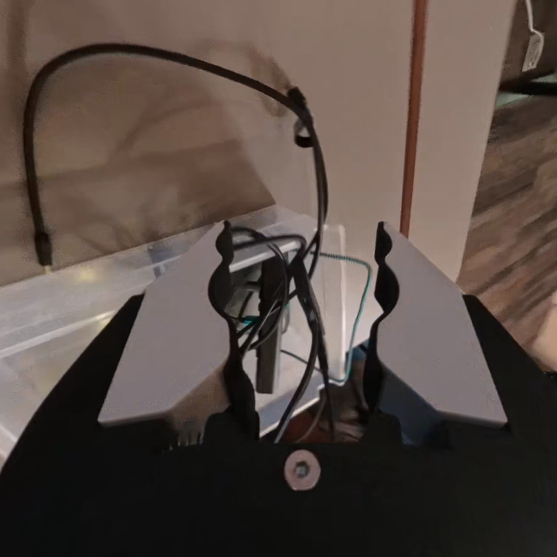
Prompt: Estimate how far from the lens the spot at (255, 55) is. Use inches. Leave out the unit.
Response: 10

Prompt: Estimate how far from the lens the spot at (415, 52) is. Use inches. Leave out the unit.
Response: 12

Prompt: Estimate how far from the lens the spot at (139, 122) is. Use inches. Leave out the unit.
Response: 10

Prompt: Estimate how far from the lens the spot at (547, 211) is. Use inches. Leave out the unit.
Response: 92

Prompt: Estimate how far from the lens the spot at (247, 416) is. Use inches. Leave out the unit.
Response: 11

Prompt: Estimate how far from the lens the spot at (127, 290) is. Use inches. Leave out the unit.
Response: 9

